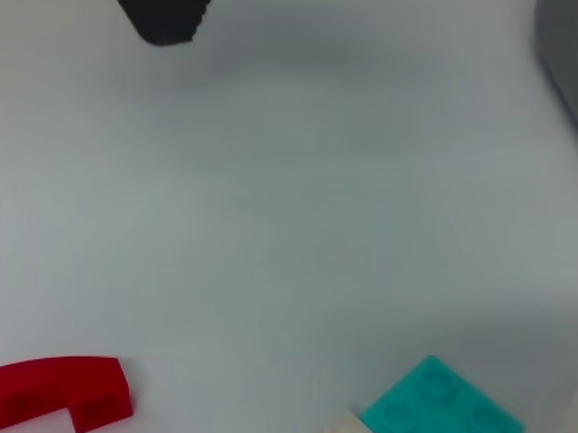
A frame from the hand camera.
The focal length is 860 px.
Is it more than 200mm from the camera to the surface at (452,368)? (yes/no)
yes
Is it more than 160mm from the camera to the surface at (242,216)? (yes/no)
yes
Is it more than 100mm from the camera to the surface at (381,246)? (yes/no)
yes
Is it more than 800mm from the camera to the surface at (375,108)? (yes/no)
no
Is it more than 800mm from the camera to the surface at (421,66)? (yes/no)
no
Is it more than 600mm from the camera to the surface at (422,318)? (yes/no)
no
